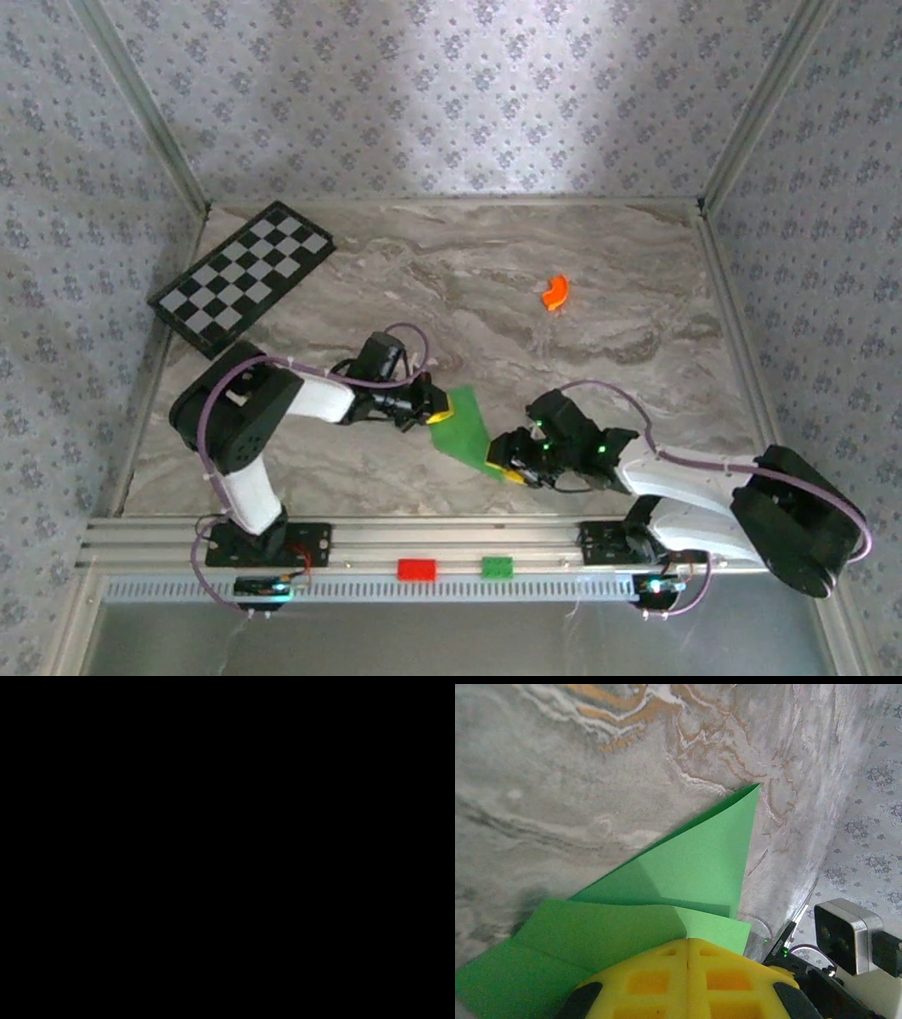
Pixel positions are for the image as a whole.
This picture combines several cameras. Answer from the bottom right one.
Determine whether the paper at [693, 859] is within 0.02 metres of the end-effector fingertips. no
